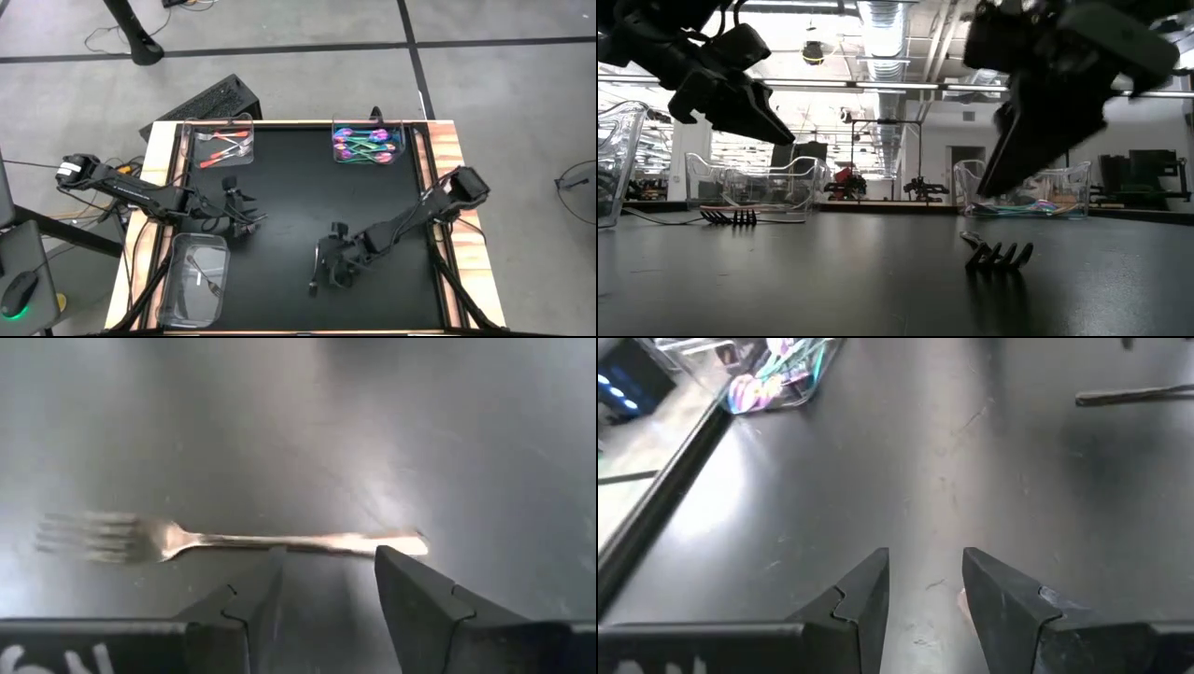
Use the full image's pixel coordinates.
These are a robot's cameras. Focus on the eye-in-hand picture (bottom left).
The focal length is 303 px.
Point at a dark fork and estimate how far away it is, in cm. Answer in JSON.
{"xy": [232, 540], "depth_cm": 15.4}
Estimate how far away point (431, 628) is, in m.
0.07
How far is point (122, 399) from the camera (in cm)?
17.7
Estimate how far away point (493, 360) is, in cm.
17.7
